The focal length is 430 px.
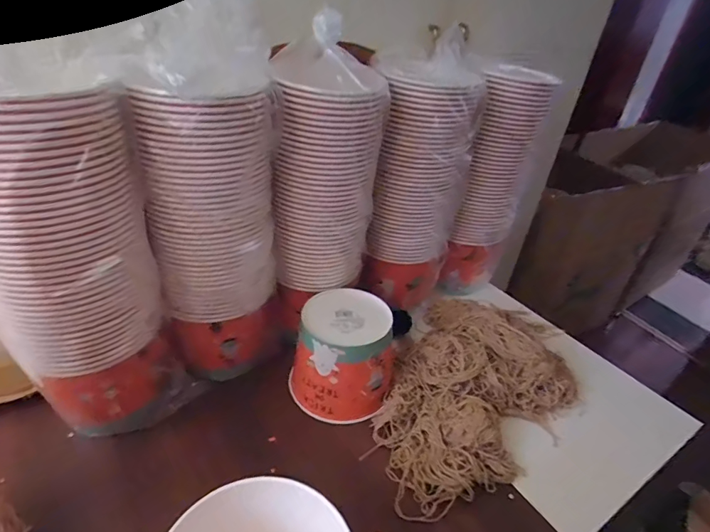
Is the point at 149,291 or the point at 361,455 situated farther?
the point at 361,455

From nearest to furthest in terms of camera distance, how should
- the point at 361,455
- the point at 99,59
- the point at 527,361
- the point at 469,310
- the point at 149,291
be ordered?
the point at 99,59 → the point at 149,291 → the point at 361,455 → the point at 527,361 → the point at 469,310

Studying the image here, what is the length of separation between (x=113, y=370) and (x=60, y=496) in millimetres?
152

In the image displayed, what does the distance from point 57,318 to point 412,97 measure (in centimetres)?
50.6

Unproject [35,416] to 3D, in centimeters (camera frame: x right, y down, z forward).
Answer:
(-44.3, 20.8, 59.3)

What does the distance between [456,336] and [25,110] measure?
58.7 centimetres

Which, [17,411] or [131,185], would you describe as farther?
[17,411]

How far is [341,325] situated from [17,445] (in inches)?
17.57

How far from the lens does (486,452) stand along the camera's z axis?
56.0cm

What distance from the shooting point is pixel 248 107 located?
0.446 metres

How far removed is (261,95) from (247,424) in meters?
0.437

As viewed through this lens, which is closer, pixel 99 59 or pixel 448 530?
pixel 99 59

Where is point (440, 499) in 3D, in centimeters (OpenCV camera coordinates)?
(10.5, 28.7, 52.7)

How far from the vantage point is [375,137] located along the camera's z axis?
0.553 m

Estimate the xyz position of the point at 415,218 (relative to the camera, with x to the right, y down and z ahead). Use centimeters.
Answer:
(9.8, -7.7, 70.2)

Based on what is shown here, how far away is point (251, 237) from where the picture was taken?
0.532 metres

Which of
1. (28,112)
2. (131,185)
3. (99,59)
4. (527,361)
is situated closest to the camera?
(28,112)

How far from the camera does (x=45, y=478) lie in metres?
0.521

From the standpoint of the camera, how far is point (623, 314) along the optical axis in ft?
6.653

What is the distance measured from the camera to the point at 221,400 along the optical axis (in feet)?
2.080

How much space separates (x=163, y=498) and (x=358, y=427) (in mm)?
259

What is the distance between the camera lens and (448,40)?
0.618 meters

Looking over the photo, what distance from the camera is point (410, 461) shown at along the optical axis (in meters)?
0.560
